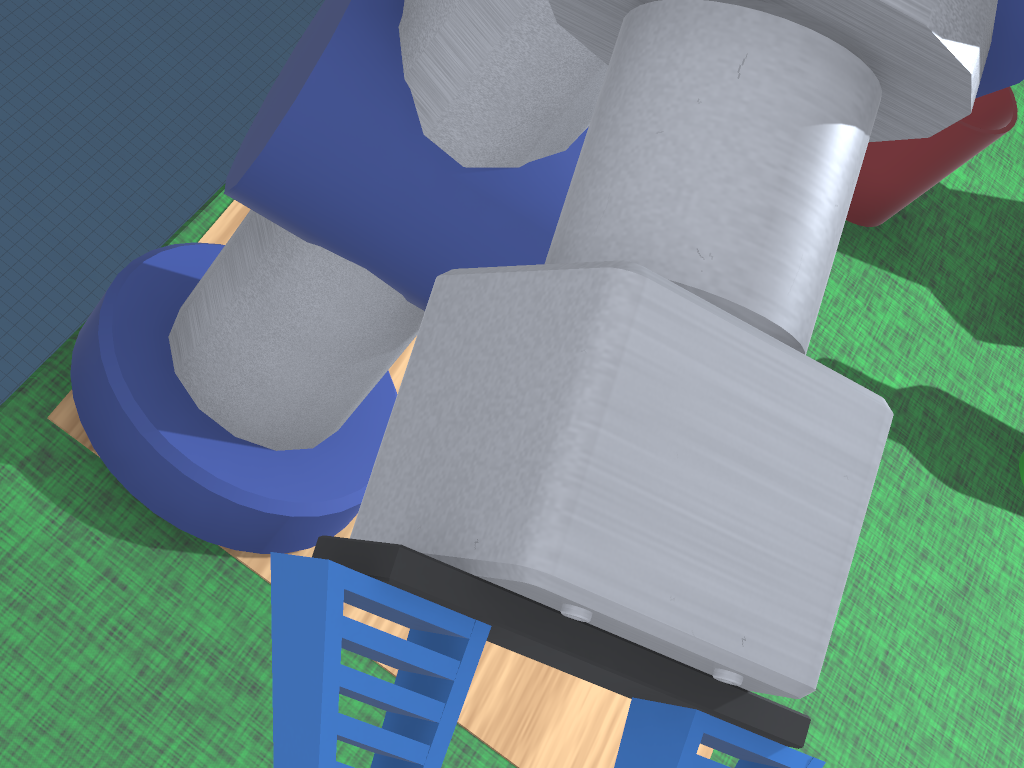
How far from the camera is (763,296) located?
38.2 centimetres

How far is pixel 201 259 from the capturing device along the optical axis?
3.121 feet

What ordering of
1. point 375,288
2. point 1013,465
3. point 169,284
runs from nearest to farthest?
point 375,288 < point 169,284 < point 1013,465

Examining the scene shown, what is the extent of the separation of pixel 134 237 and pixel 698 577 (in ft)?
6.601

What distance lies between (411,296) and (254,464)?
10.6 cm

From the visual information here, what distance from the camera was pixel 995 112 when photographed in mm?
1289

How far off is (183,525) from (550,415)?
55.7cm

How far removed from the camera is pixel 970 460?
1227 mm

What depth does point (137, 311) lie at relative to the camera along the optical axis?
2.999 feet

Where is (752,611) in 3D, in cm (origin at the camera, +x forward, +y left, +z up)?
(37.6, -3.9, -3.7)

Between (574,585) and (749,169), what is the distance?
0.078 meters

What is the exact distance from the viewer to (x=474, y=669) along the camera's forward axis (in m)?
0.367

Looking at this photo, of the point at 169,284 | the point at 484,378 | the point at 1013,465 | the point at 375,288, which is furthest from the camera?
the point at 1013,465

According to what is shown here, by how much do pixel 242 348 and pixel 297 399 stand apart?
30mm

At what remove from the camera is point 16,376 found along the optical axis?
2139 millimetres

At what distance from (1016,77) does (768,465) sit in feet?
0.307

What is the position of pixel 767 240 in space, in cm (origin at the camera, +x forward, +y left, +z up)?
(38.3, -4.2, 2.4)

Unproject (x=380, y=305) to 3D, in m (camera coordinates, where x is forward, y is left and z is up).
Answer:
(0.849, 0.048, 0.029)

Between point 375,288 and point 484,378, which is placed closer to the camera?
point 484,378

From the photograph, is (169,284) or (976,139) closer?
(169,284)

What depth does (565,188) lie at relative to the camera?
80.5 centimetres

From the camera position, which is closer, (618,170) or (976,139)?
(618,170)

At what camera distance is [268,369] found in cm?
87.7
